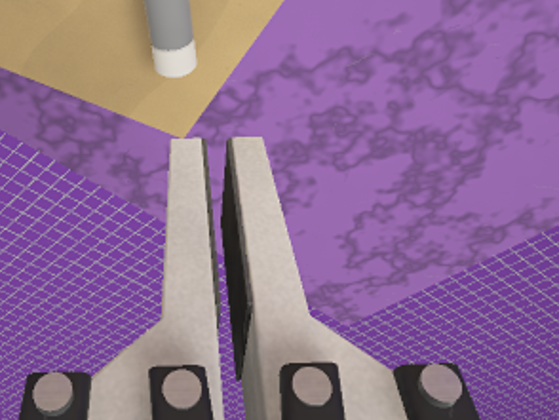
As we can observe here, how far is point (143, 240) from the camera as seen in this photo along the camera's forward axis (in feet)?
5.047

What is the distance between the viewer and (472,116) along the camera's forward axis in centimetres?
25.4

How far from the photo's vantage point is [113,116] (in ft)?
0.766

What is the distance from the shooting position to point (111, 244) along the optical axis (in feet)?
5.048

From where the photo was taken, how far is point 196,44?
21.2 centimetres

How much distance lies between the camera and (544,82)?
0.804 ft
